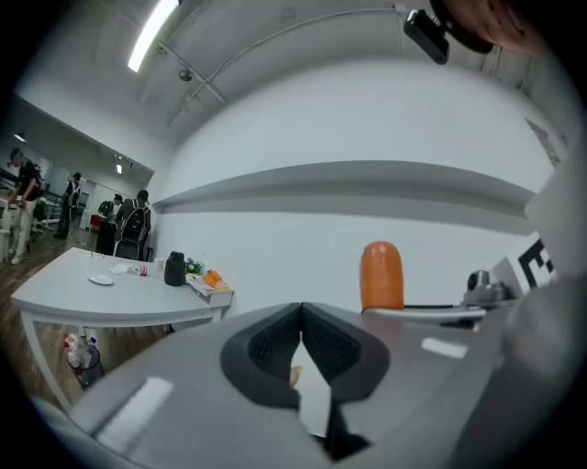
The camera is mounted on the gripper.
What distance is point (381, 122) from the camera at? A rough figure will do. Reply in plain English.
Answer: 45 cm or so.
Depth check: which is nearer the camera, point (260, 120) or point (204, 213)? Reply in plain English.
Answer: Point (260, 120) is closer.
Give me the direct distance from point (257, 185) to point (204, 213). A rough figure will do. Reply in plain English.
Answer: Straight line: 66 cm.
